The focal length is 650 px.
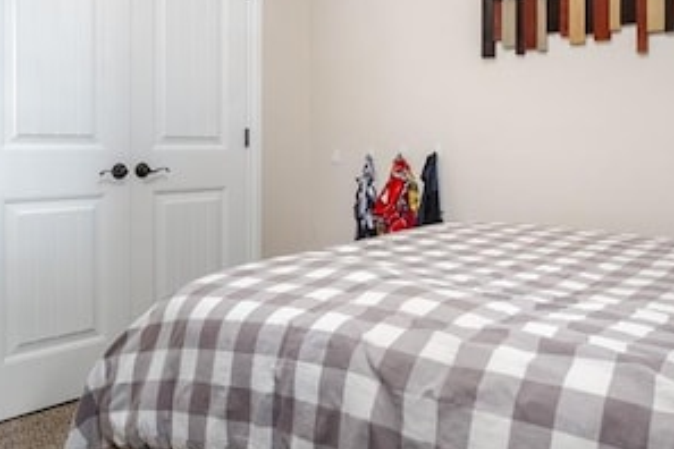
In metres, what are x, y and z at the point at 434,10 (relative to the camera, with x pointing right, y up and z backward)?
(0.48, 1.04, -3.04)

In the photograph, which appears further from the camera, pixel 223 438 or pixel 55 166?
pixel 55 166

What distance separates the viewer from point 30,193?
264 centimetres

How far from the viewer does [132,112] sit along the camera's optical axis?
2.92m

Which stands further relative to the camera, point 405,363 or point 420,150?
point 420,150

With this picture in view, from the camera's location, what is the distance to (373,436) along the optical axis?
1.03 m

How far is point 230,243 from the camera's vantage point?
3.36 metres

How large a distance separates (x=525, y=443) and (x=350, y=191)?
2.71m

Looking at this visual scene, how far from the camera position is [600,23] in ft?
8.07

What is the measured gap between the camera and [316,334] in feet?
3.77

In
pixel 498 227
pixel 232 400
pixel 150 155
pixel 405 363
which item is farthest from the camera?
pixel 150 155

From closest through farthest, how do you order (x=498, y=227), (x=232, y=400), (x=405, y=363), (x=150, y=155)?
(x=405, y=363)
(x=232, y=400)
(x=498, y=227)
(x=150, y=155)

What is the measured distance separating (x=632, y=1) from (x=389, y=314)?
190cm

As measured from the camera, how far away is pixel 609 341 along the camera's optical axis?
96 centimetres

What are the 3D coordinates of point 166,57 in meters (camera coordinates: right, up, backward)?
(-0.76, 0.77, -3.01)

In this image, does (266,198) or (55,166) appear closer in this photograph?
(55,166)

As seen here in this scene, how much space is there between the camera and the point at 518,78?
275 cm

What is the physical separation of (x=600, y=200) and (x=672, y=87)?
524 mm

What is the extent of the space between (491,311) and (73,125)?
7.08ft

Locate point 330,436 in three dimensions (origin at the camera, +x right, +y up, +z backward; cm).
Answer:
(0, -34, -108)

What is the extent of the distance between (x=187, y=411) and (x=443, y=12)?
233 centimetres

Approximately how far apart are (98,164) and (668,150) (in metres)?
2.30

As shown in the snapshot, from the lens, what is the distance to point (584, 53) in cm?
253
